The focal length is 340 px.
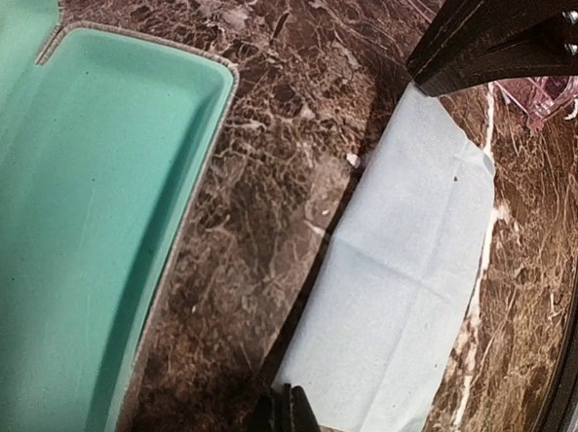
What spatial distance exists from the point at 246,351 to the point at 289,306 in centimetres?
2.0

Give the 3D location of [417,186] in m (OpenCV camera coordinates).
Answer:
(0.051, -0.012, 0.126)

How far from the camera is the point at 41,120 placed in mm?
87

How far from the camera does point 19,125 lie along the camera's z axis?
78 mm

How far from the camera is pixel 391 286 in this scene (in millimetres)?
116

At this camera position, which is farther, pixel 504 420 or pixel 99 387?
pixel 504 420

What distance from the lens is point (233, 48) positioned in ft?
0.383

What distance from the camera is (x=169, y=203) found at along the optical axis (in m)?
0.098

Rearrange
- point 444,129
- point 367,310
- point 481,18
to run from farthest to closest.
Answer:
1. point 444,129
2. point 367,310
3. point 481,18

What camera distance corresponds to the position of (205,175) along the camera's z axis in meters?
0.106

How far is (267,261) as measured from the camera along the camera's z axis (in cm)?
10.7

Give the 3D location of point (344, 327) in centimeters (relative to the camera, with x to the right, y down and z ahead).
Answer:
(1.9, 3.8, 10.8)

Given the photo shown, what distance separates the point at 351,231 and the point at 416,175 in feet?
0.127

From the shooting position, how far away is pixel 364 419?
106mm

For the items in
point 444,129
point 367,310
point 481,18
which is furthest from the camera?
point 444,129

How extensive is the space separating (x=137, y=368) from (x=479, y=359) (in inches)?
5.52

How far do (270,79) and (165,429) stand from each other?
129 millimetres

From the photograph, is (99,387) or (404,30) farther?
(404,30)

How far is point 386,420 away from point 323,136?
0.364 ft

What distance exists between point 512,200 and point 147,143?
0.169m

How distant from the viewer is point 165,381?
9.1cm

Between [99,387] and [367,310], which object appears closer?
[99,387]

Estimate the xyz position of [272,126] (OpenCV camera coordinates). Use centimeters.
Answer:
(-0.6, -3.2, 11.5)
